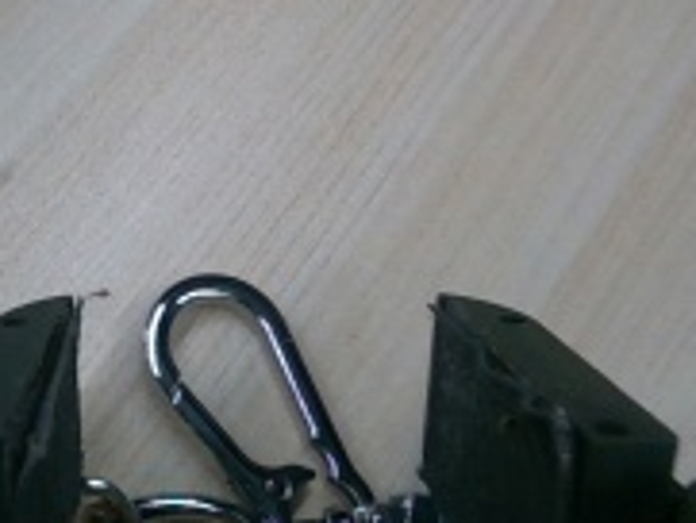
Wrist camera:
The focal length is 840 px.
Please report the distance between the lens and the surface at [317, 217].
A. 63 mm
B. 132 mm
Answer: B
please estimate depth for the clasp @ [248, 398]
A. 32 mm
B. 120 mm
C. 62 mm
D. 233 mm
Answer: B
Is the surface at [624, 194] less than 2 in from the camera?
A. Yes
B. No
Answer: B
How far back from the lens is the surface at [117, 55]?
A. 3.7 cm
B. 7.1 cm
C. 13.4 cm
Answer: C
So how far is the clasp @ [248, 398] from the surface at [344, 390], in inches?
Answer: 0.6 in
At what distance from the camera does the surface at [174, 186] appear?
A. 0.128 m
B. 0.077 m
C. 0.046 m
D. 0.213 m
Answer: A
